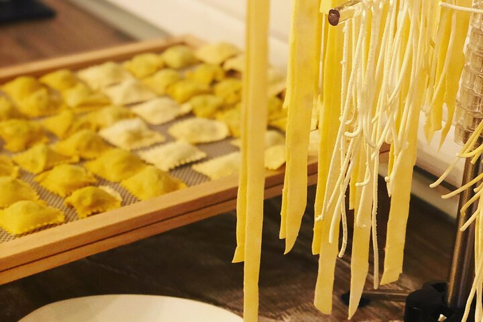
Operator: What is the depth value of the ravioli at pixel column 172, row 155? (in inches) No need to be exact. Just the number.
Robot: 30
